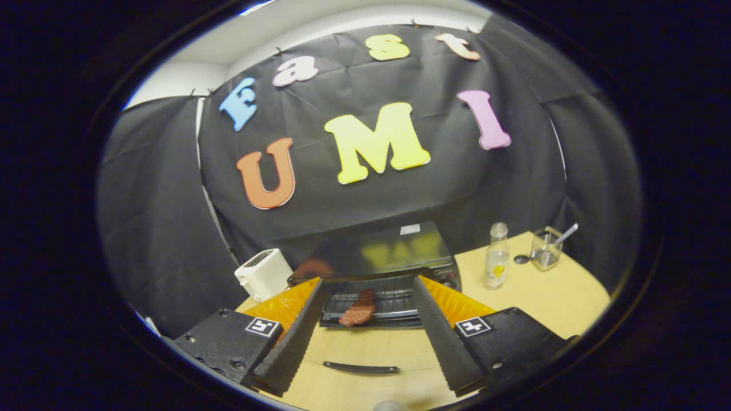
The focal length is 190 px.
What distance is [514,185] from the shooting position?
1.865 feet

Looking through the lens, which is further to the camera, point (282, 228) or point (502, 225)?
point (282, 228)

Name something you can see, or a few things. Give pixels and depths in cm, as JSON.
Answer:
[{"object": "food", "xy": [358, 308], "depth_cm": 39.8}, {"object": "electric oven", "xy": [377, 268], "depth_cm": 31.7}]

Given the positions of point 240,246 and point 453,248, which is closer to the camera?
point 453,248

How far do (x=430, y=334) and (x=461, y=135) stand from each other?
2.278 ft

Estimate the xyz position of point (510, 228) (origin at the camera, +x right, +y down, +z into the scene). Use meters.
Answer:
(0.612, 0.083, 0.607)

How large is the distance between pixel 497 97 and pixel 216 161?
1.388 m

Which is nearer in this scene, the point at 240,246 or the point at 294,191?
the point at 294,191

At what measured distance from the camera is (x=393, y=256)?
1.153 feet

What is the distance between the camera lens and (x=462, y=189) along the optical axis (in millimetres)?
598

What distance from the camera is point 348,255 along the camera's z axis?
0.413m

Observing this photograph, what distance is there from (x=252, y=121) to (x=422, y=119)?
74.0 centimetres

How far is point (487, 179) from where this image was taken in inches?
22.82

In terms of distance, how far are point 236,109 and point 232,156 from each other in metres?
0.290

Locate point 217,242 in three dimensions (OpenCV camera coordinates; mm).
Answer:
(-796, 192, 714)

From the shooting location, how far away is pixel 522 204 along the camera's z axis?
1.895 feet

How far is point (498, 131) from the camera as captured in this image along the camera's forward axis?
0.524 metres

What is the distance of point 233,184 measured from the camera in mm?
701
